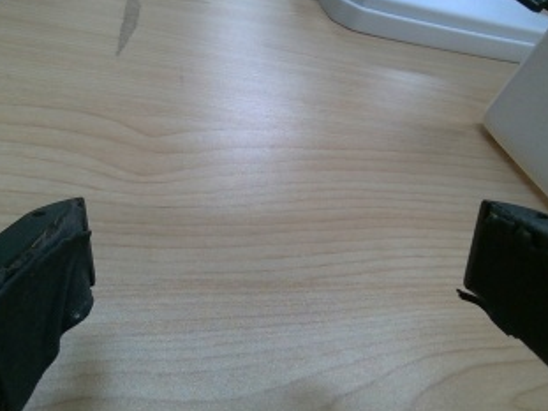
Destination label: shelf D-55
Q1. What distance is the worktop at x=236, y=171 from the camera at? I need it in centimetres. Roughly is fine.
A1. Approx. 17cm

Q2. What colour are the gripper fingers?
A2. Black or very dark

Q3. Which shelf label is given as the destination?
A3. D-55

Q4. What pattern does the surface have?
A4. It has a wavy wood-grain pattern.

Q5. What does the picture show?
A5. A light wood-grain surface seen between two dark gripper fingers, with parts of white objects at the upper right.

